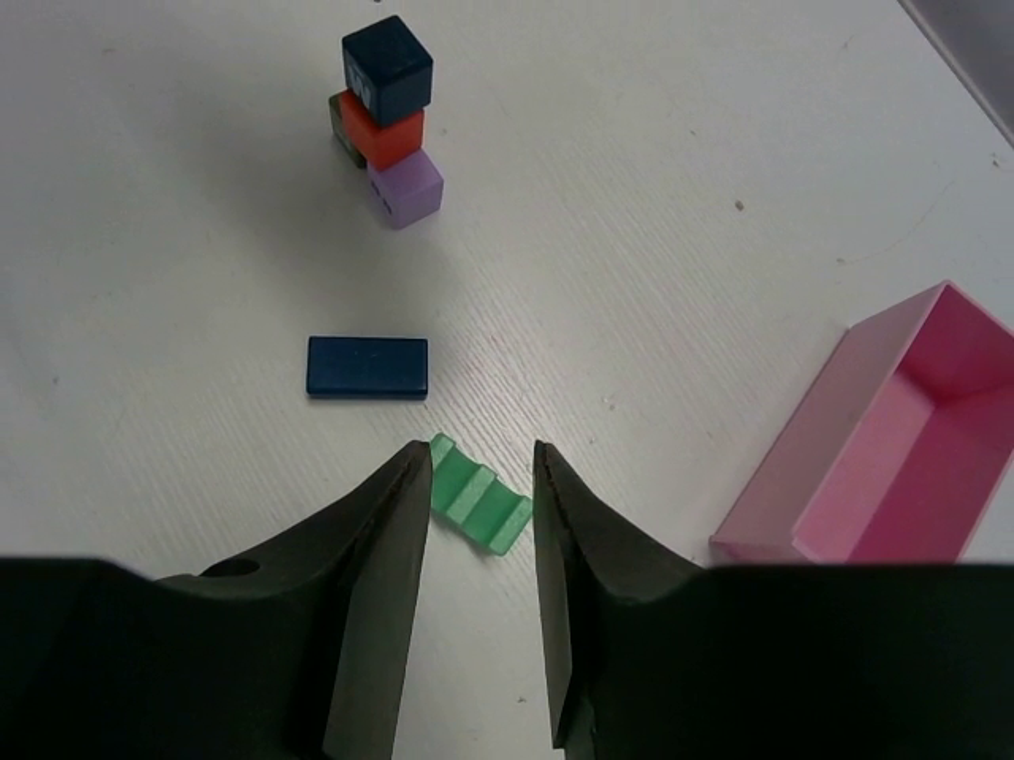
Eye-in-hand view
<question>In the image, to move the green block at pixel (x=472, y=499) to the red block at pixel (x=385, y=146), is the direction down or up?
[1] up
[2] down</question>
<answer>1</answer>
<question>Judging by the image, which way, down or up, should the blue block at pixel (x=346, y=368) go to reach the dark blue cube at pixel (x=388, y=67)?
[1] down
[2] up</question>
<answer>2</answer>
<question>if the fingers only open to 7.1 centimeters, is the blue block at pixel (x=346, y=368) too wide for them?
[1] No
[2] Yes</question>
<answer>1</answer>
